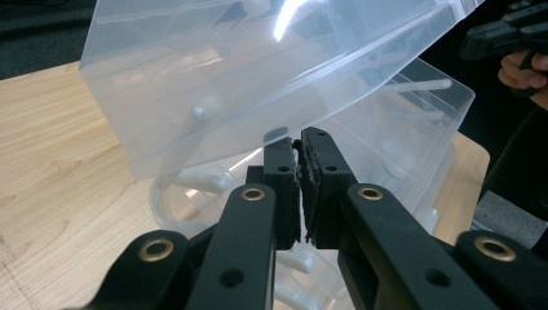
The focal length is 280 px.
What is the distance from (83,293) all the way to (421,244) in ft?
0.957

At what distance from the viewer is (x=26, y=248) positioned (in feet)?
0.842

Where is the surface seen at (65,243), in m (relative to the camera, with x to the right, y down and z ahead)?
(-0.200, 0.085, 0.266)

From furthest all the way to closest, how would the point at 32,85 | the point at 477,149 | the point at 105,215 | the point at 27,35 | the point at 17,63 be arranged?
the point at 27,35 > the point at 17,63 > the point at 477,149 > the point at 32,85 > the point at 105,215

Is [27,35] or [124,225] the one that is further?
[27,35]

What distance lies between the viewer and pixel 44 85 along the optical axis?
38.5 cm

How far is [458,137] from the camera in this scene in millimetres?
547

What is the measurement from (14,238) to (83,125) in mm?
151

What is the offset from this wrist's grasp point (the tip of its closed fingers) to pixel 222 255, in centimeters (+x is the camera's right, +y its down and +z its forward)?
(-1.5, 2.5, -5.1)

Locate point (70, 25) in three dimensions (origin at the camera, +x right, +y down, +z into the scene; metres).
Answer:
(-1.138, -0.728, 1.553)

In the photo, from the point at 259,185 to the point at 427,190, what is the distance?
420 millimetres

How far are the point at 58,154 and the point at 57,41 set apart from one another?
1535 mm

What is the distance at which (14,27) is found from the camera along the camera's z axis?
56.27 inches

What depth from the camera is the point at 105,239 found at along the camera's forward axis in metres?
0.277

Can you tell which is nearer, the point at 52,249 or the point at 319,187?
the point at 319,187

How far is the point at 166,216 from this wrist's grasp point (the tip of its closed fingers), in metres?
0.244

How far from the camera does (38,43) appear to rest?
1.403 meters

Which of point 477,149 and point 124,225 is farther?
point 477,149

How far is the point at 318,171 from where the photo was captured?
0.086 meters

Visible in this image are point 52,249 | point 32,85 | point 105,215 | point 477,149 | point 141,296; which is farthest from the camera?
point 477,149

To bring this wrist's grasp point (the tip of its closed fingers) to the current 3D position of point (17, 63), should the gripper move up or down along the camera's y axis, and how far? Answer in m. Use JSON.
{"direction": "up", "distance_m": 0.416}

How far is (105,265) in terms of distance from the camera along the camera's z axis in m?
0.263

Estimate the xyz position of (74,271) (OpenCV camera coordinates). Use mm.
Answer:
(-182, 106, 253)

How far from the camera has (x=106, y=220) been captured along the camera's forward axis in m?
0.289

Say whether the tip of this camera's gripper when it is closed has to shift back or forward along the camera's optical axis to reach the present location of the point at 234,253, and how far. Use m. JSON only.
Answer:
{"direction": "back", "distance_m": 0.051}

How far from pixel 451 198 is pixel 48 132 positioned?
566mm

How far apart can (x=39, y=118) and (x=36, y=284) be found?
0.212m
